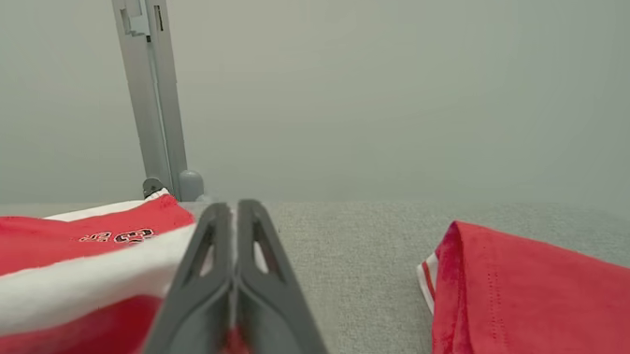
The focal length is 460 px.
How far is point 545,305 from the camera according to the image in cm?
26.9

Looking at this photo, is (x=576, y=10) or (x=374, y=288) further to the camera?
(x=576, y=10)

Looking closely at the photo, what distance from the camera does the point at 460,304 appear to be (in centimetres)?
27.8

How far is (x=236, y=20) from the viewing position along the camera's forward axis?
2.088 feet

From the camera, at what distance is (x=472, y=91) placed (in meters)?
0.706

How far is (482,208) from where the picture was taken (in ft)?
1.453

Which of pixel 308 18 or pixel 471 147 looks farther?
pixel 471 147

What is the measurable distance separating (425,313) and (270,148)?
1.536ft

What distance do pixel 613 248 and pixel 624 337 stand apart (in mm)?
162

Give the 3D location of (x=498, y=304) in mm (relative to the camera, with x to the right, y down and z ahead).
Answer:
(96, 68, 269)

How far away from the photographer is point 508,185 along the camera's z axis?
780 mm

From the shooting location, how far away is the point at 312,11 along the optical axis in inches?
25.12

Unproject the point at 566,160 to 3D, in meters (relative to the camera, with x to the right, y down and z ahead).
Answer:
(0.365, -0.025, 0.764)

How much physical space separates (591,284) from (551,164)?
20.91 inches

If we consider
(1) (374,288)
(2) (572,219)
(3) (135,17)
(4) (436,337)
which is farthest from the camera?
(3) (135,17)

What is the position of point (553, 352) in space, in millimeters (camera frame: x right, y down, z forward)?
(114, 85, 248)

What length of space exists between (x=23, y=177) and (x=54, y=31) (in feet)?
0.888

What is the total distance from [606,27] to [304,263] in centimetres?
56.4

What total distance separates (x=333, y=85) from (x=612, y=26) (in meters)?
0.360

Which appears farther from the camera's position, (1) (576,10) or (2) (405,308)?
(1) (576,10)

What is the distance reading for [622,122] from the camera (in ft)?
2.425

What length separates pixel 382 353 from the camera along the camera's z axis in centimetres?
27.2

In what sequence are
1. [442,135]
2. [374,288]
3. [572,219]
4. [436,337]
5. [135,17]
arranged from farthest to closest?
1. [442,135]
2. [135,17]
3. [572,219]
4. [374,288]
5. [436,337]
